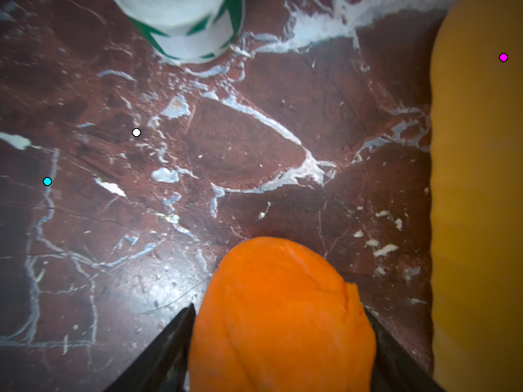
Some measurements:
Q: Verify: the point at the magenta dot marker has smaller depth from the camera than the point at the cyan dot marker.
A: yes
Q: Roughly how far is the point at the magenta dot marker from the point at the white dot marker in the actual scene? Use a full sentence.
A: The real-world distance between the point at the magenta dot marker and the point at the white dot marker is approximately 146 mm.
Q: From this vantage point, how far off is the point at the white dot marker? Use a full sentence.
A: The point at the white dot marker lies at roughly 113 mm from the camera.
